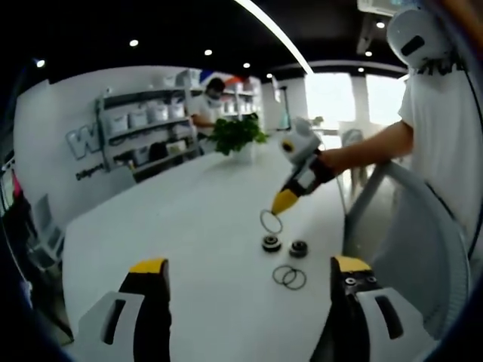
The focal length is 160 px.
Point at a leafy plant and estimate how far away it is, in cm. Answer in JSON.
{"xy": [230, 135], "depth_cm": 90.5}
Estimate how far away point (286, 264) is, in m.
0.28
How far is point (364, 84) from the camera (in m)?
3.20
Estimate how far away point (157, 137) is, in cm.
247.2
